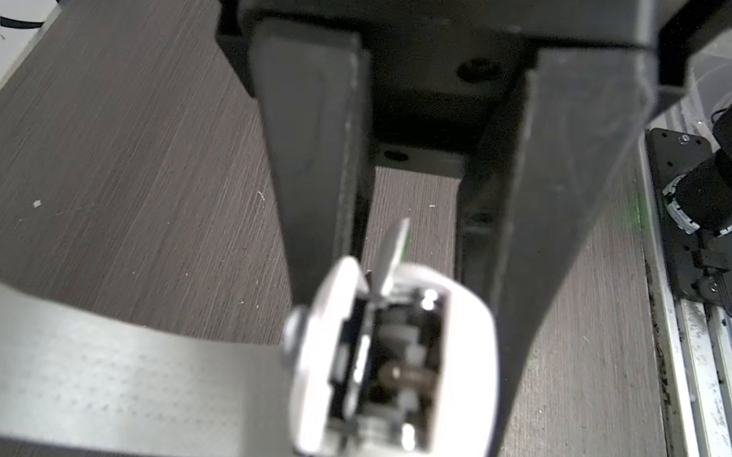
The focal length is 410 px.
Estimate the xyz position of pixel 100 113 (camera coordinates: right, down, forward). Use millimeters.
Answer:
(-291, -117, 442)

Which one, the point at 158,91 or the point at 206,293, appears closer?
the point at 206,293

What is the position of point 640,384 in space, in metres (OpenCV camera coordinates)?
(0.243, 0.131, 0.369)

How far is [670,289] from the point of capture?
0.414 metres

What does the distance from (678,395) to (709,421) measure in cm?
2.8

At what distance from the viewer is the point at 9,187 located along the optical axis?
1.266 feet

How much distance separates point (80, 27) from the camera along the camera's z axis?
19.64 inches

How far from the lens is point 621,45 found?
72mm

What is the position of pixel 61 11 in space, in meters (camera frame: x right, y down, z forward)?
(-0.382, -0.253, 0.510)

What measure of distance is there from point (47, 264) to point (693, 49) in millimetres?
448

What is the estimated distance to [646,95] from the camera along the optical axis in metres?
0.072

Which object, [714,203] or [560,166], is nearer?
[560,166]

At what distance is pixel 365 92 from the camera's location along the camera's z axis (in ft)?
0.257

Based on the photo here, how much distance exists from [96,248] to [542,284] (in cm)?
40.7

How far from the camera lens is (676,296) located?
0.411 m

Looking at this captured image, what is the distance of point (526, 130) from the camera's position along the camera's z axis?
7.3 cm

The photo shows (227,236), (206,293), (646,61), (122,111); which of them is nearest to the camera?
(646,61)

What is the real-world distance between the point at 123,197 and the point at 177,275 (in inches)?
4.02

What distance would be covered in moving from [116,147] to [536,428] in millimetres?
476

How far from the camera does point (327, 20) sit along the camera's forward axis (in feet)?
0.242

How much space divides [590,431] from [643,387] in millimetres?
68

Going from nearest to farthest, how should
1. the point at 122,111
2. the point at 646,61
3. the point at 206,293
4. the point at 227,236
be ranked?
the point at 646,61
the point at 206,293
the point at 227,236
the point at 122,111

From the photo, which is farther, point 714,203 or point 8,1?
point 8,1
